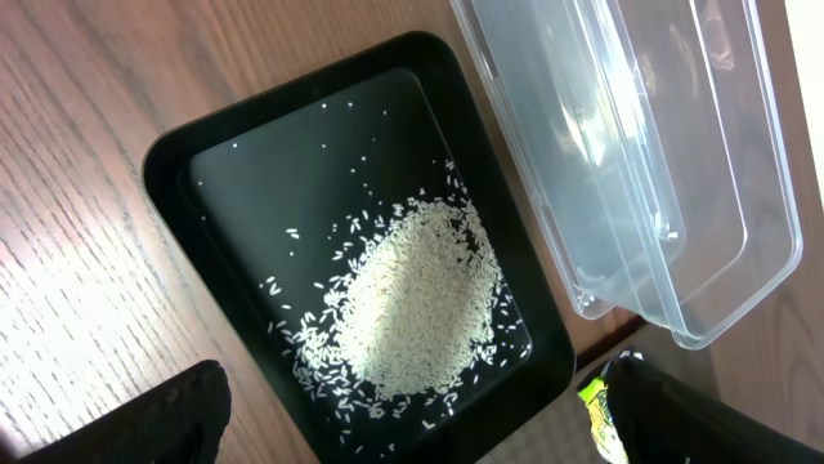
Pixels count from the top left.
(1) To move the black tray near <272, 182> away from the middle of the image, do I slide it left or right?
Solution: left
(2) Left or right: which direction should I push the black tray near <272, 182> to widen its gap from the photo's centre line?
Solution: left
